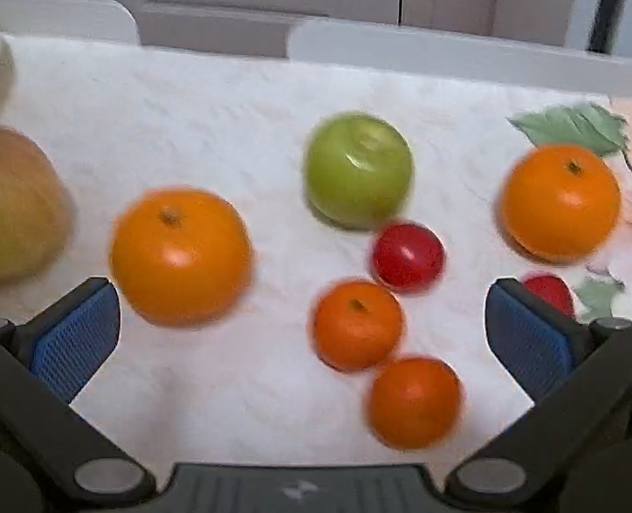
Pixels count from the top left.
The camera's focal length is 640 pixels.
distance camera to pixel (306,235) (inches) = 12.4
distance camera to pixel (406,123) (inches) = 14.2
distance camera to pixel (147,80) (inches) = 15.3
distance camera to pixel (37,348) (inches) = 3.9
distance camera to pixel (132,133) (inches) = 14.2
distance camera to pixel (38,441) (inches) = 2.6
